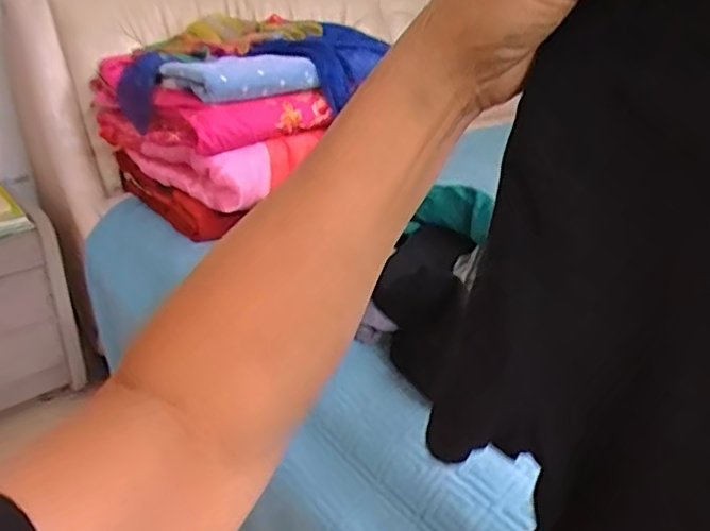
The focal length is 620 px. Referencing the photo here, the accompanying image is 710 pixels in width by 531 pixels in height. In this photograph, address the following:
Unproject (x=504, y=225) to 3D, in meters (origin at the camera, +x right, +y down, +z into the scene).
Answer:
(0.072, -0.019, 0.301)

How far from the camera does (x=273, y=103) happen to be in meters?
1.142

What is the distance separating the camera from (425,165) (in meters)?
0.300

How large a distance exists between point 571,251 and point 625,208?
0.107ft

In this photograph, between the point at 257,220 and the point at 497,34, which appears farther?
the point at 257,220

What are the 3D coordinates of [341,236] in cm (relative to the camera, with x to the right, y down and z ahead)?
(-0.6, -1.4, 29.3)

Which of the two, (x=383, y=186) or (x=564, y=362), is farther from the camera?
(x=564, y=362)

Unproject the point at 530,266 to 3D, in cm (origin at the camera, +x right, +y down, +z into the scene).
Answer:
(8.5, 0.0, 30.2)

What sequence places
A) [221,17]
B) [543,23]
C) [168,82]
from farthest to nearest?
1. [221,17]
2. [168,82]
3. [543,23]

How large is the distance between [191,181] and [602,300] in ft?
3.113

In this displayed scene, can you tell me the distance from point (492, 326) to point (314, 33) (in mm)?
1172

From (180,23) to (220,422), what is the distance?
4.990 ft

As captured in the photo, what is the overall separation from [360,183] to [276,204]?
0.136ft

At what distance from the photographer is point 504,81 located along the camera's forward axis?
0.289 meters

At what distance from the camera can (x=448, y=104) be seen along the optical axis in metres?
0.285

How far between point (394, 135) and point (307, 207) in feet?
0.171

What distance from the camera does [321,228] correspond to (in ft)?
0.951

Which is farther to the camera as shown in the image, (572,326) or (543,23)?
(572,326)

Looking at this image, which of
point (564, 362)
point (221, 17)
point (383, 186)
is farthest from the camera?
point (221, 17)

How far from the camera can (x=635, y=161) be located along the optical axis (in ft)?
0.962

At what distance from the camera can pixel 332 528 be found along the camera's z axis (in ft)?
2.284

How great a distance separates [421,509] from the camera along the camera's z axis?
2.167 ft

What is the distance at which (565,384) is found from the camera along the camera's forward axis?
32.5cm
